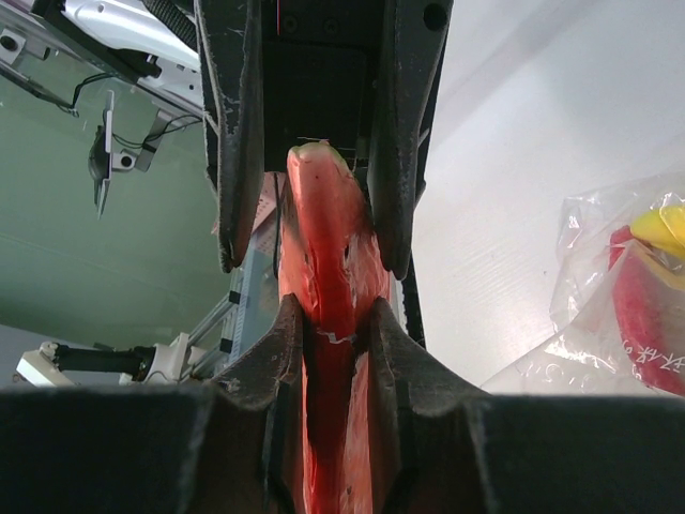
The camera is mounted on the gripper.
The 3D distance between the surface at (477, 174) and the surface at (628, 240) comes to 240 mm.
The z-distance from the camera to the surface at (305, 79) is 160 mm.
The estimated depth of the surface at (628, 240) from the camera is 244 mm.
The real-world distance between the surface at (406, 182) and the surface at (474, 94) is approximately 479 mm.
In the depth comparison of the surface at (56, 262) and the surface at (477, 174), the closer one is the surface at (477, 174).
